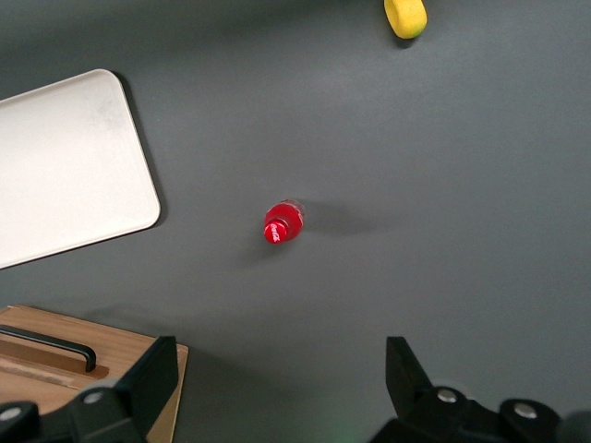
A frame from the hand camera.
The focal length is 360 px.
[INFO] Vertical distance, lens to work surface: 593 millimeters
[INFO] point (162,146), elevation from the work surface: 0 millimeters
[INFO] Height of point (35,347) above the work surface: 109 millimeters
